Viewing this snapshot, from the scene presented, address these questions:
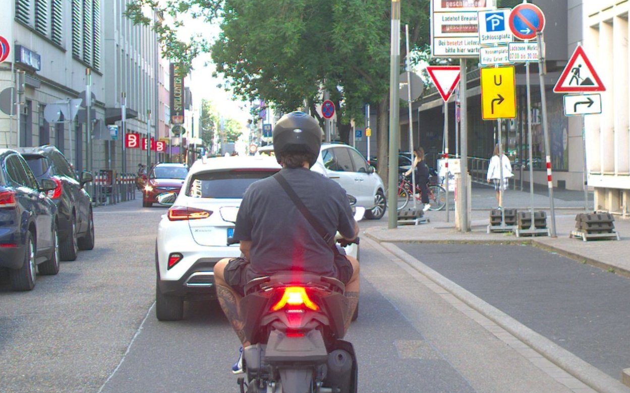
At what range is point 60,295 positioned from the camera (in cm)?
1884

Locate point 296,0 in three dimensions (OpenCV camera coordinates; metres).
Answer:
(-0.50, -5.31, 47.17)

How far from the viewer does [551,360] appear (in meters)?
13.2

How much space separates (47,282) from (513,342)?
643cm

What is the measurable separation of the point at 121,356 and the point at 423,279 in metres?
8.76

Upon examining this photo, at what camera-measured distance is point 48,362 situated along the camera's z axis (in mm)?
12820

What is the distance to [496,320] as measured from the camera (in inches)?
642

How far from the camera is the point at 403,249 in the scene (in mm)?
27507

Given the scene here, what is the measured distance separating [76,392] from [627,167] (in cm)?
2424

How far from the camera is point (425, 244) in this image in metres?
28.4

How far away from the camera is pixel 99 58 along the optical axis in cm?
7439

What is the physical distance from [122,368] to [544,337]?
12.9 ft

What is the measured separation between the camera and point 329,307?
27.9 feet

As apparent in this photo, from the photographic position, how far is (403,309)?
1728 cm

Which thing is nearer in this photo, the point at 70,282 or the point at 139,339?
the point at 139,339

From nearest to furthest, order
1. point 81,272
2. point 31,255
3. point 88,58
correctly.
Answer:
point 31,255
point 81,272
point 88,58

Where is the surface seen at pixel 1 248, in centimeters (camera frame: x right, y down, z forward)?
(-283, 46, 1561)

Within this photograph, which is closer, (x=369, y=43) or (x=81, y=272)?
(x=81, y=272)

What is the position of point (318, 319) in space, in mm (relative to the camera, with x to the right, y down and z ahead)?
(14, 594, 8384)

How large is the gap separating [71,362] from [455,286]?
322 inches

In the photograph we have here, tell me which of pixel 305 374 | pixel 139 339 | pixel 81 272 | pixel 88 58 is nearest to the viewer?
pixel 305 374

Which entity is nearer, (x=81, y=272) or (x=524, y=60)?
(x=81, y=272)

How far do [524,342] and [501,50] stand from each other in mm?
15574
